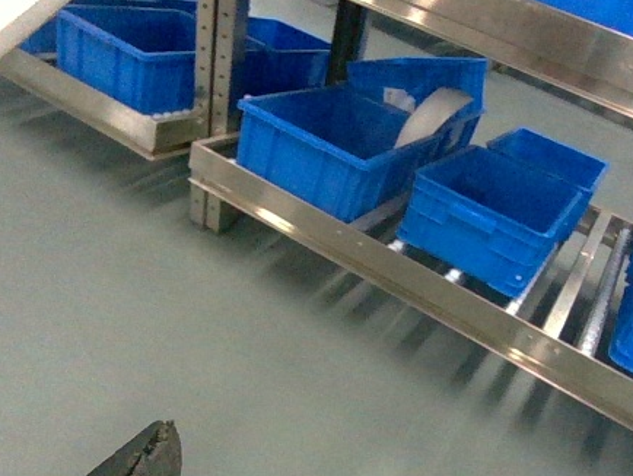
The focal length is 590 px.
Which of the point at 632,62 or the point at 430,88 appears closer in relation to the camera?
the point at 632,62

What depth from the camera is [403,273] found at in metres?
1.253

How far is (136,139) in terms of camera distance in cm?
160.8

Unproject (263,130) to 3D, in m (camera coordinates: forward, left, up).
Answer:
(1.387, 0.121, 0.244)

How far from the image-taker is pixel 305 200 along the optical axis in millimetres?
1379

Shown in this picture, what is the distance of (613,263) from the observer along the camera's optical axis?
1.604 m

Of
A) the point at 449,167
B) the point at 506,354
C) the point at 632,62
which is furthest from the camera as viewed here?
the point at 449,167

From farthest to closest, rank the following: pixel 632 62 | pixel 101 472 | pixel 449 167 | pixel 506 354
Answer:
1. pixel 449 167
2. pixel 506 354
3. pixel 632 62
4. pixel 101 472

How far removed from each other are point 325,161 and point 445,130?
0.543 metres

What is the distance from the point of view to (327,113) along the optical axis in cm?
173.3

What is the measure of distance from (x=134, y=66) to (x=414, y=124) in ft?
2.448

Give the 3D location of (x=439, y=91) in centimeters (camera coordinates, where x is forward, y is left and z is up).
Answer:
(165.7, -34.6, 40.8)

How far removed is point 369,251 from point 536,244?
0.352 metres

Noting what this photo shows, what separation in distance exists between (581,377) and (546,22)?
2.154 feet

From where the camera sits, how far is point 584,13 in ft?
2.966

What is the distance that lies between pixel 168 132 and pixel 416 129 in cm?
66.8

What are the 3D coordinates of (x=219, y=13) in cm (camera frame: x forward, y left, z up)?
(147.9, 23.0, 53.6)

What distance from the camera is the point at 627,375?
1.155 meters

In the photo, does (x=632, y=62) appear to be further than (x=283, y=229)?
No

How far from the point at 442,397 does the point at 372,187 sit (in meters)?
0.556

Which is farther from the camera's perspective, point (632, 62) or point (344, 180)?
point (344, 180)

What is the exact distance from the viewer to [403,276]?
1.255 metres

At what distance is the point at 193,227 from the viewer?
1873 mm
